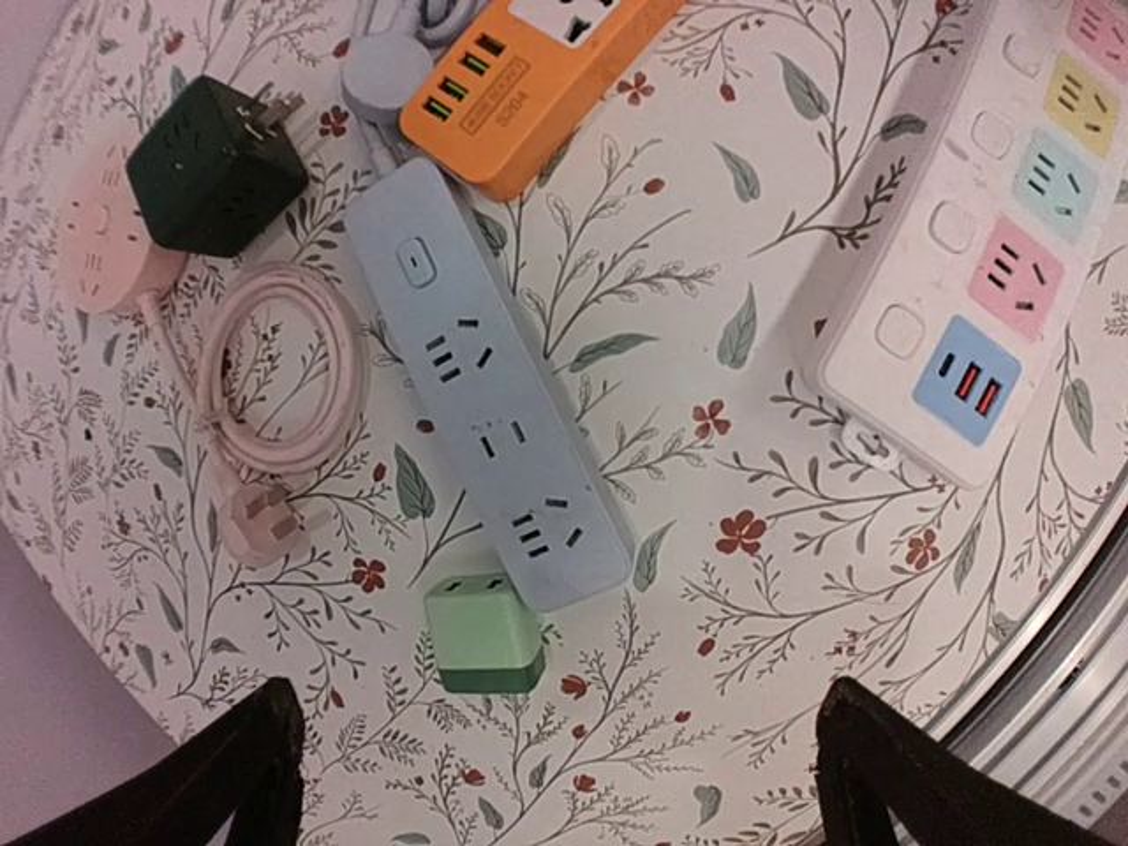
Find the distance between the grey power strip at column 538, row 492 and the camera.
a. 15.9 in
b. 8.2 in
b. 8.2 in
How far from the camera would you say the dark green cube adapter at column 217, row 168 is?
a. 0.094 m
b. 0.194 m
b. 0.194 m
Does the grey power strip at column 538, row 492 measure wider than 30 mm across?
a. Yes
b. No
a. Yes
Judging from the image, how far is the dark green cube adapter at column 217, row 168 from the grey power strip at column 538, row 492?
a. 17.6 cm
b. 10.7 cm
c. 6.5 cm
a. 17.6 cm
